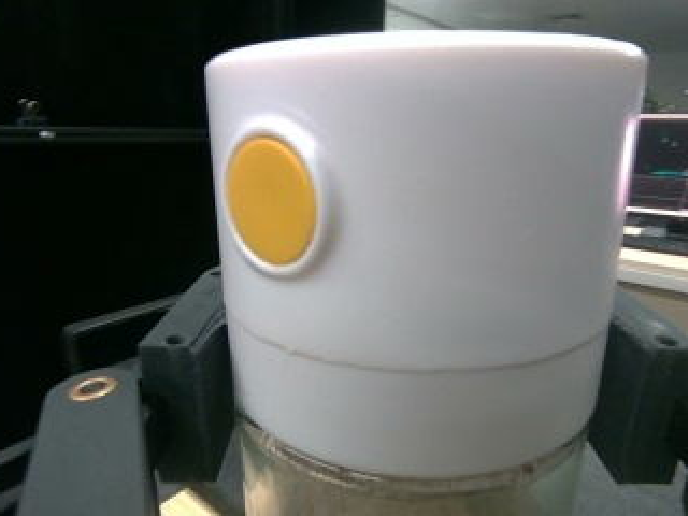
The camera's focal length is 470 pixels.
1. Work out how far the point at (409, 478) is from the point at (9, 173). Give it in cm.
123.5 cm
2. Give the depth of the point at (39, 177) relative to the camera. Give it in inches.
42.4 in
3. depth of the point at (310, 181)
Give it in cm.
5.4 cm
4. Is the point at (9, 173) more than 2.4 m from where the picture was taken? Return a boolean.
false
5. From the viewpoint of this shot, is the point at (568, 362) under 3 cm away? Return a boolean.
false
